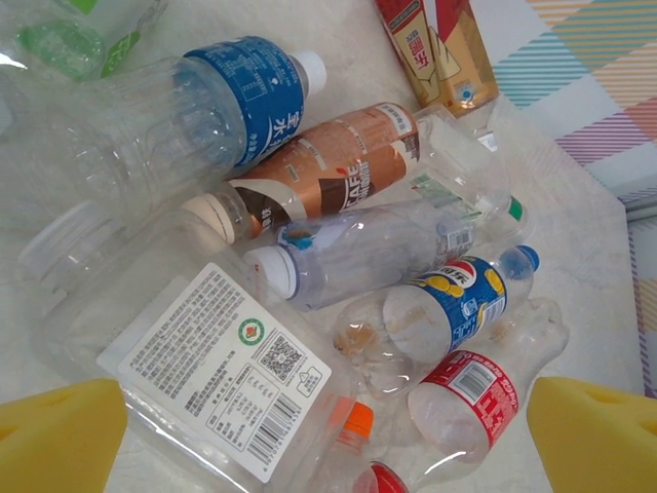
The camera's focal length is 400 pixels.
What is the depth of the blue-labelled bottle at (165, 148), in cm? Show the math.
Physical size ≈ 6.3 cm
Edges: (153, 63), (173, 196)
Size in pixels = √((173 − 153)² + (196 − 63)²) = 134 px
Distance = focal length × physical size / size in pixels = 400 × 6.3 / 134 = 18.8 cm
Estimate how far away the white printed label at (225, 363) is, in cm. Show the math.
Physical size ≈ 8.3 cm
Edges: (161, 316), (302, 420)
Size in pixels = √((302 − 161)² + (420 − 316)²) = 175 px
Distance = focal length × physical size / size in pixels = 400 × 8.3 / 175 = 19.0 cm
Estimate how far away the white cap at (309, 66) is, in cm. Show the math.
Physical size ≈ 2.6 cm
Edges: (303, 51), (319, 91)
Size in pixels = √((319 − 303)² + (91 − 51)²) = 43 px
Distance = focal length × physical size / size in pixels = 400 × 2.6 / 43 = 24.2 cm
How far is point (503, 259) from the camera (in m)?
0.323
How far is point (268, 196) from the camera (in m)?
0.226
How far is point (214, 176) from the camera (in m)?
0.213
